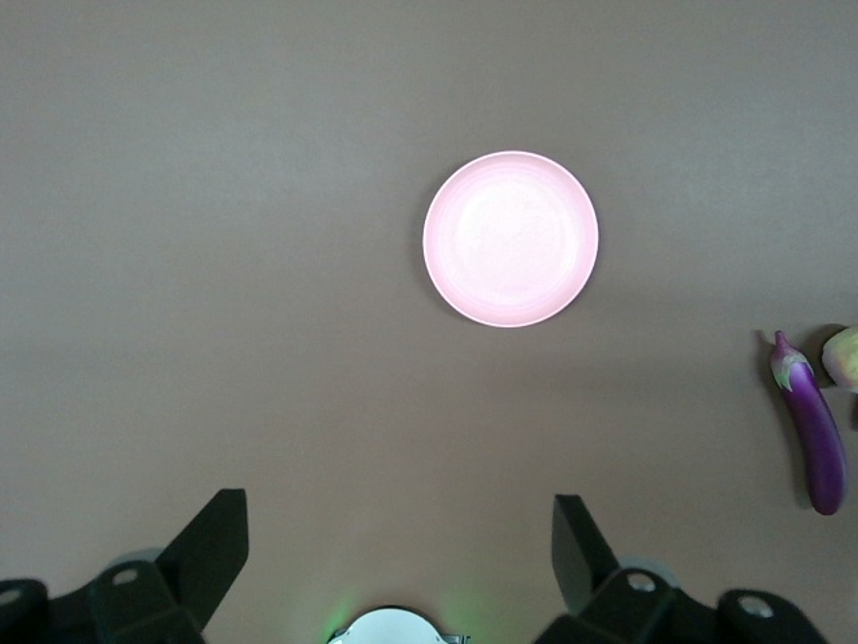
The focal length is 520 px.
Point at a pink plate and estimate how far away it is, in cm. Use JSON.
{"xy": [511, 234], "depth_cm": 60.6}
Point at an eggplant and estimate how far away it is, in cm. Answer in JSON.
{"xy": [821, 442], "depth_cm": 60.7}
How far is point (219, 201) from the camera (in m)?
0.619
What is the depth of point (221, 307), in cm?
64.6
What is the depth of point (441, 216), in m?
0.594
